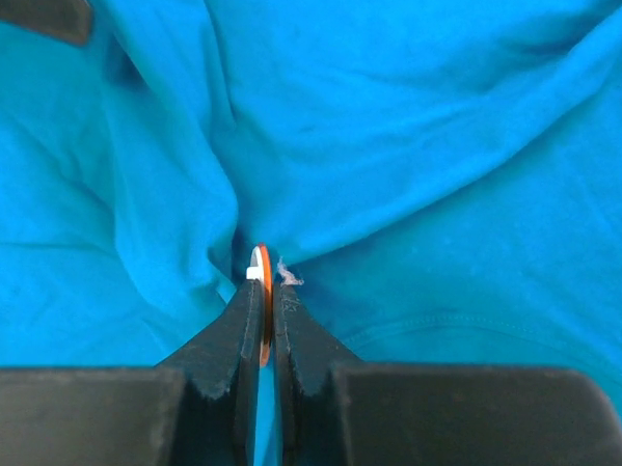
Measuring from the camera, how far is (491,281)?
19.2 centimetres

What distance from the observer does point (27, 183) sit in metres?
0.217

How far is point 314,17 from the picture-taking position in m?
0.204

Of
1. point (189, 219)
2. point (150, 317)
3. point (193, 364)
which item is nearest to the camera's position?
point (193, 364)

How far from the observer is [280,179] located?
202mm

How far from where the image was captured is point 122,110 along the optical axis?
179mm

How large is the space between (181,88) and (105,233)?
8.3 cm

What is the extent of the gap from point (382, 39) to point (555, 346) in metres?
0.147

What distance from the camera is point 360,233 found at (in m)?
0.187

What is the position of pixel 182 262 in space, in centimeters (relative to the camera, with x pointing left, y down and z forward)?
(4.6, 1.0, 15.9)

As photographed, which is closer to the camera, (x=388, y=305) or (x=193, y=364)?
(x=193, y=364)

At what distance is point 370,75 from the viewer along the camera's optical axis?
200 millimetres

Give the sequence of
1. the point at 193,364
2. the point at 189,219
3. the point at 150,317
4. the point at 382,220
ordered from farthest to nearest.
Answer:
the point at 150,317 → the point at 382,220 → the point at 189,219 → the point at 193,364

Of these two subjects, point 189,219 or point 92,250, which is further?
point 92,250

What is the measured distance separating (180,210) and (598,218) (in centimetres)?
16.5

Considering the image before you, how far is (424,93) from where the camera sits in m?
0.198

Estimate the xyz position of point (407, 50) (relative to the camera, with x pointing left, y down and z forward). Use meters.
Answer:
(-0.041, -0.079, 0.199)

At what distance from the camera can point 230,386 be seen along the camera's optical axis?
63 millimetres

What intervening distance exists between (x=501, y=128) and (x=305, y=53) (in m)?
0.089

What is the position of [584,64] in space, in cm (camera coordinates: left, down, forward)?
(-10.4, -6.4, 17.9)

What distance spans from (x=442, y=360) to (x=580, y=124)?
111mm

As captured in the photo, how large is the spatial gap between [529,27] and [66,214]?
22.3 centimetres
